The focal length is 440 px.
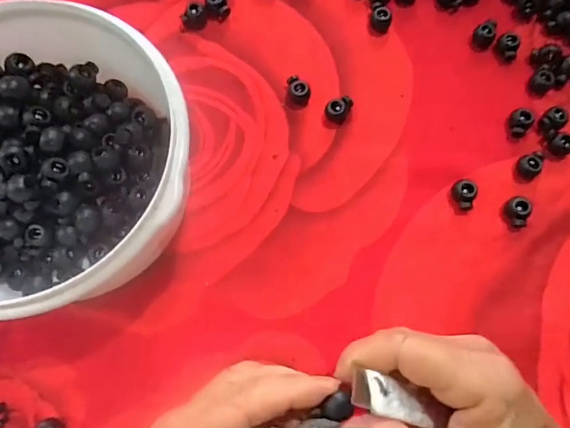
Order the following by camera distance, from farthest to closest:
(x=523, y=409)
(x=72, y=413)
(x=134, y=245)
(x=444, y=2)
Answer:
1. (x=444, y=2)
2. (x=72, y=413)
3. (x=134, y=245)
4. (x=523, y=409)

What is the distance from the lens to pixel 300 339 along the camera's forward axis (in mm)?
270

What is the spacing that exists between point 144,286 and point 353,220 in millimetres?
137

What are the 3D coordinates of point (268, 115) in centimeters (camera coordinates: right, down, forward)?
(-1.2, -6.8, 30.1)

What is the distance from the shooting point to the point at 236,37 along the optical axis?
316 millimetres

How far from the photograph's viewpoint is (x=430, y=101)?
0.299 m

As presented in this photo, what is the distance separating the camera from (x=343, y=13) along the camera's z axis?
317 mm

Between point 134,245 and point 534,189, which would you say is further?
point 534,189

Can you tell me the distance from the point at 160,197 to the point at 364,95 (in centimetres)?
16.4

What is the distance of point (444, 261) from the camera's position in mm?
275

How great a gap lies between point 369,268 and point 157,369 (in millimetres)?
141

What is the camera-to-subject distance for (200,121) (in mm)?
295

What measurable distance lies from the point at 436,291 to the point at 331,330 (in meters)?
0.070

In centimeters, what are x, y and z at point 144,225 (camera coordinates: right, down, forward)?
(-6.6, 0.5, 20.7)

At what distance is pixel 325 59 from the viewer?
12.25 inches

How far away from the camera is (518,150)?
0.952 ft

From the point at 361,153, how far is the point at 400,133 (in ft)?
0.099

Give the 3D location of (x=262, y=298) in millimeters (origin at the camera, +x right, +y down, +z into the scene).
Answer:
(-14, 53, 275)

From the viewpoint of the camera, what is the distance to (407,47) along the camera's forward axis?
31.1cm

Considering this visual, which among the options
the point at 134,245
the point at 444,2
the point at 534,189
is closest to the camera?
the point at 134,245

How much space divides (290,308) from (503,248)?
140mm

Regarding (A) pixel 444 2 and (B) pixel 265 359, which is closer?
(B) pixel 265 359

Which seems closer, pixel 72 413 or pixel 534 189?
pixel 72 413
